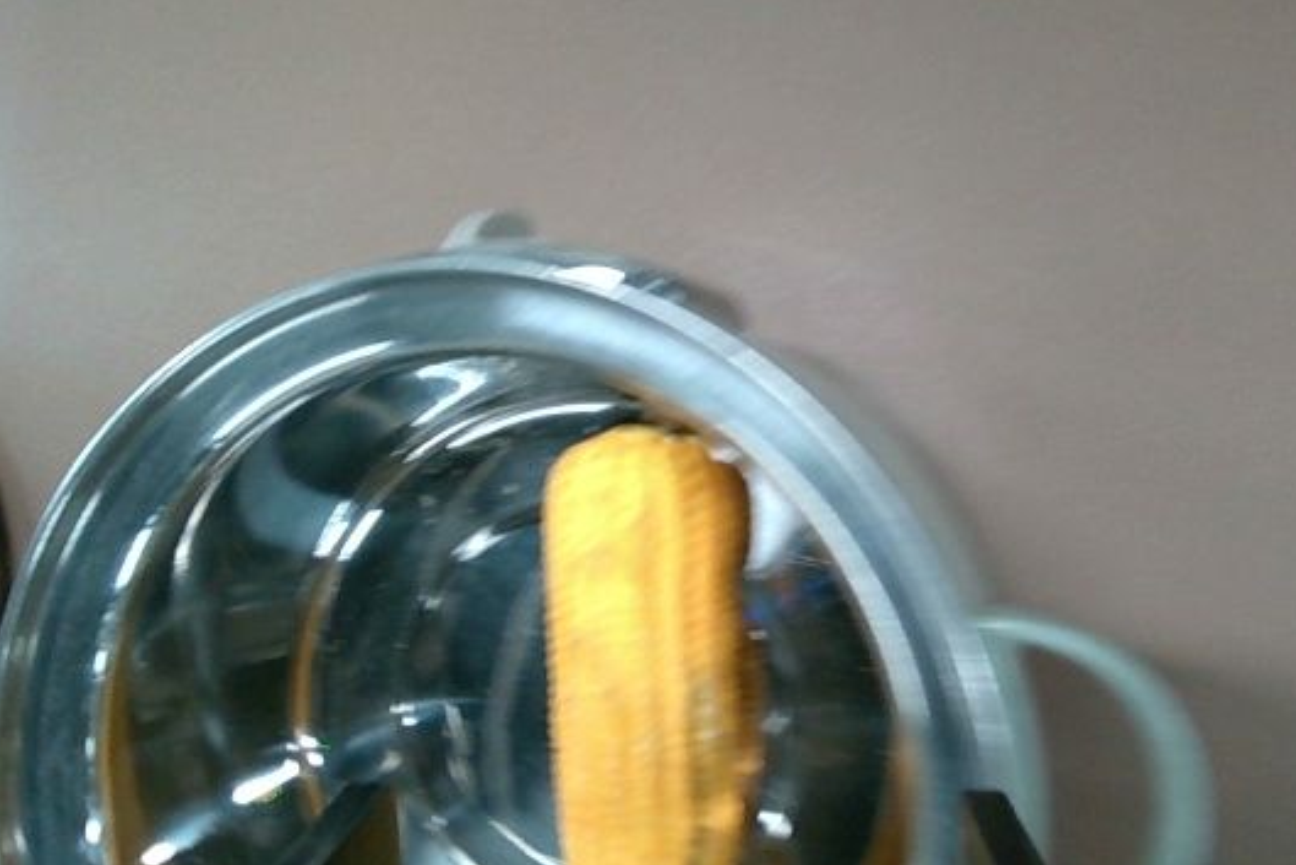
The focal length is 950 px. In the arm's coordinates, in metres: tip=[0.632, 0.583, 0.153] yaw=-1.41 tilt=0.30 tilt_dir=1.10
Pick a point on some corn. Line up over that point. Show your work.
Corn: pixel (657, 677)
Where the gripper would land: (742, 755)
Error right in the image ≈ -0.015 m
Error up in the image ≈ 0.018 m
Image right, in the arm's axes = (cos(yaw), sin(yaw)) = (cos(-1.41), sin(-1.41)) = (0.160, -0.987)
Image up, in the arm's axes = (-sin(yaw), cos(yaw)) = (0.987, 0.160)
Move = error right · image right + error up · image up = -0.015 · (0.160, -0.987) + 0.018 · (0.987, 0.160) = (0.015, 0.018) m
New position = tip + move = (0.632, 0.583) + (0.015, 0.018) = (0.647, 0.601) m
Distance to move = √(0.015² + 0.018²) = 0.023 m
Lined up before moving (within 0.02 m)? 0.023 ≥ 0.02, so no
